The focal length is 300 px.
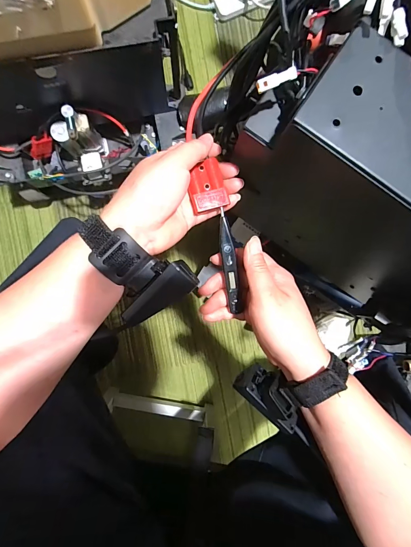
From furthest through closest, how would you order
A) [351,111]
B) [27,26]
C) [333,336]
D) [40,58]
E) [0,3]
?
[333,336] → [40,58] → [27,26] → [0,3] → [351,111]

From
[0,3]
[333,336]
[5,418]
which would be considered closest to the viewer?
[5,418]

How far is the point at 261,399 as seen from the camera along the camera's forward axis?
285 millimetres

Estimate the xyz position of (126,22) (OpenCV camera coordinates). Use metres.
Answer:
(-0.109, -0.345, 0.407)

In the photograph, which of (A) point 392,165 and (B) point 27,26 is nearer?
(A) point 392,165

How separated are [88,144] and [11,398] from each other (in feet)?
1.760

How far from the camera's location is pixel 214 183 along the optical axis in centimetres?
28.6

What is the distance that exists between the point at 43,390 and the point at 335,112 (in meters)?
0.301

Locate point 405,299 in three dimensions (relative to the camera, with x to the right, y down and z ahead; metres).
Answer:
(0.269, 0.034, 0.398)

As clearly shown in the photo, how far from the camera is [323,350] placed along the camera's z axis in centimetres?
25.9

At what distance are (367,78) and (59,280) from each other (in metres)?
0.250

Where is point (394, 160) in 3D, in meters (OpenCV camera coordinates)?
(0.125, -0.075, 0.197)

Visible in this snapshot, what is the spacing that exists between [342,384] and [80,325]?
0.706 feet

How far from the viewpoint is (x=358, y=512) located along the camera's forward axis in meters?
0.267

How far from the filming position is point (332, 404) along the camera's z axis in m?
0.255

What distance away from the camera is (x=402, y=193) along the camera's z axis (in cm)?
19.9

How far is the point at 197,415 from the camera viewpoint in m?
0.739

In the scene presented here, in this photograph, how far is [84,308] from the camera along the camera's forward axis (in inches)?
9.03

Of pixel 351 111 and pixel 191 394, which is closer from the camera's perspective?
pixel 351 111

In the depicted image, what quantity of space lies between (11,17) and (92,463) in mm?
512

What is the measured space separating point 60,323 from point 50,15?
34.3cm

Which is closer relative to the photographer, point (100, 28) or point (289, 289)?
point (289, 289)

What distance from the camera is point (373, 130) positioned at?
7.61 inches
